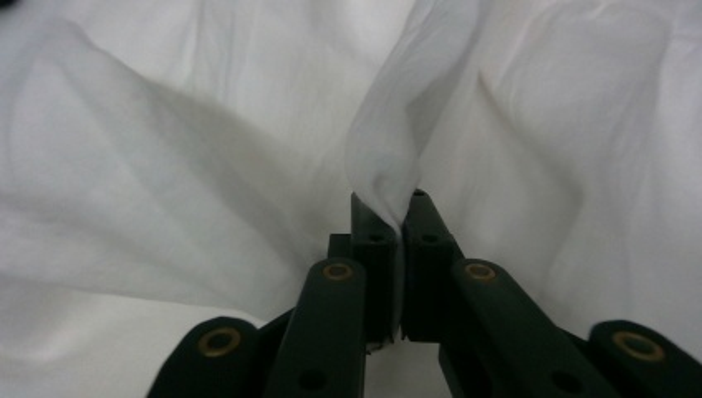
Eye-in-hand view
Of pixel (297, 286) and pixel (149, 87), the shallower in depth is pixel (297, 286).
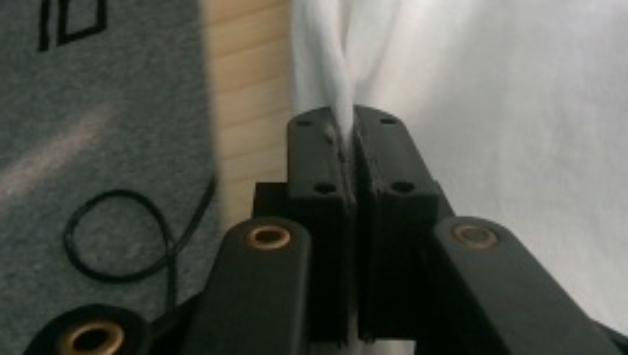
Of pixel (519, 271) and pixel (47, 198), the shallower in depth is pixel (519, 271).
